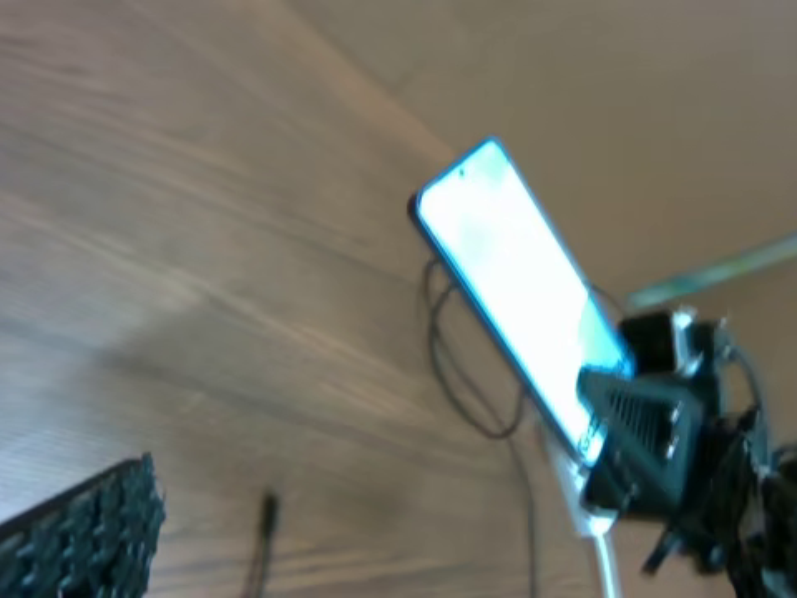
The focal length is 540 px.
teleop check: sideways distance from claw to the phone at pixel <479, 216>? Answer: right: 0.026 m
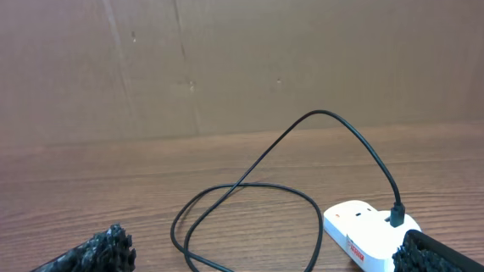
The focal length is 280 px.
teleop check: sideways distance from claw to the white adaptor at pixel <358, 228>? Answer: right: 0.087 m
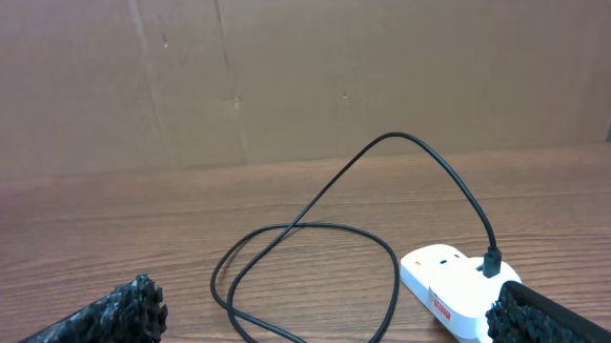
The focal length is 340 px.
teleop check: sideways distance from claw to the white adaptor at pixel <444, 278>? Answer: right: 0.087 m
